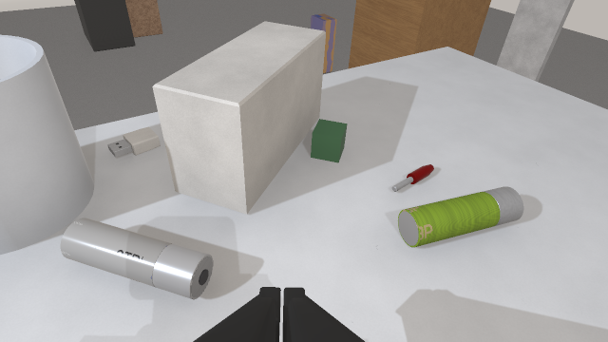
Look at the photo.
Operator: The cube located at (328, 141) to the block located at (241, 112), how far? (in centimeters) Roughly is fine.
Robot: Approx. 9cm.
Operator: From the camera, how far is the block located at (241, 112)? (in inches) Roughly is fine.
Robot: Approx. 7in.
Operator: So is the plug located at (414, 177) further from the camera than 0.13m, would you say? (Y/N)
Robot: Y.
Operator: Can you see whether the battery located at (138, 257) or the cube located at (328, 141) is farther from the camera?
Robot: The cube.
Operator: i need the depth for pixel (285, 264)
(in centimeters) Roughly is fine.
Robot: Approx. 19cm.
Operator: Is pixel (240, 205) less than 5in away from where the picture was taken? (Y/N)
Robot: N.
